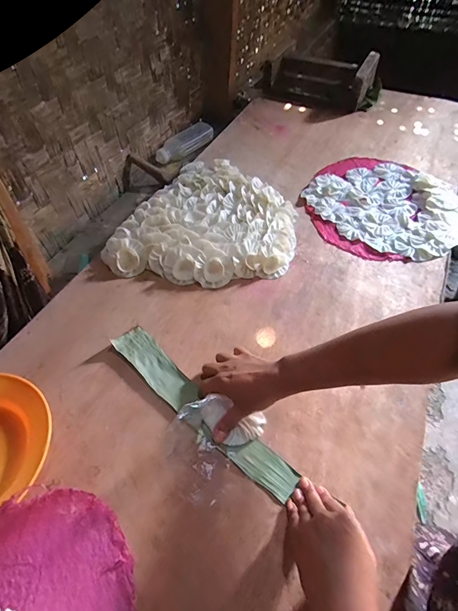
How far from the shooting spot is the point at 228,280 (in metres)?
0.659

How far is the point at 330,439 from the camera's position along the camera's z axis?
18.97 inches

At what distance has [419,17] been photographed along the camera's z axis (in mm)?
1788

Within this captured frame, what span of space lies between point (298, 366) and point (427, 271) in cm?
40.9

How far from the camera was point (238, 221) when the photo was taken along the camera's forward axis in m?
0.714

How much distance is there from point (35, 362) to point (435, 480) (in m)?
1.445

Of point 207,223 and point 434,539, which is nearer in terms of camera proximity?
point 434,539

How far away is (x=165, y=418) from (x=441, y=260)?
2.001ft

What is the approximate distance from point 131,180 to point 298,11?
1.350 meters

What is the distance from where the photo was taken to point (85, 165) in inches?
32.39

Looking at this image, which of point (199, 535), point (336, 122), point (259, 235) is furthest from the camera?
point (336, 122)

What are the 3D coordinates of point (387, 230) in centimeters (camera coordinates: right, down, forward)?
(34.8, -16.4, 75.2)

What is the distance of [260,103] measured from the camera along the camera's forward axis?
1.109m

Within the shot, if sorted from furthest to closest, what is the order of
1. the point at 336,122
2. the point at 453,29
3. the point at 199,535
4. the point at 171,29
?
the point at 453,29, the point at 336,122, the point at 171,29, the point at 199,535

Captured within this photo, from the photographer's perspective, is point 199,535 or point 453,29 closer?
point 199,535

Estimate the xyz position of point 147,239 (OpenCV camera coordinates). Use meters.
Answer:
(-0.161, -0.129, 0.676)

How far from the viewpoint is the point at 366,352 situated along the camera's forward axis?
15.46 inches

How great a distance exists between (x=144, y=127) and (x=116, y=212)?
10.24 inches

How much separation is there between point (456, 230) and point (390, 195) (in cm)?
16.8

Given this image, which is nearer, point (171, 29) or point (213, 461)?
point (213, 461)

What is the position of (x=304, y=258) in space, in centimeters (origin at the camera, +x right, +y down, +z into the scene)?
(15.5, -9.6, 70.1)

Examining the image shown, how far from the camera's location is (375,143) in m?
0.945

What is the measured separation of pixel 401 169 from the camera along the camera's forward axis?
0.876 meters
